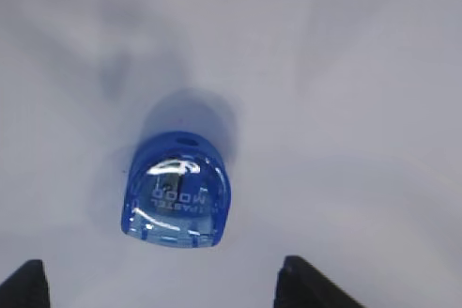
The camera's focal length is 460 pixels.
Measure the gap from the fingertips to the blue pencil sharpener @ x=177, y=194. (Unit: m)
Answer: 0.039 m.
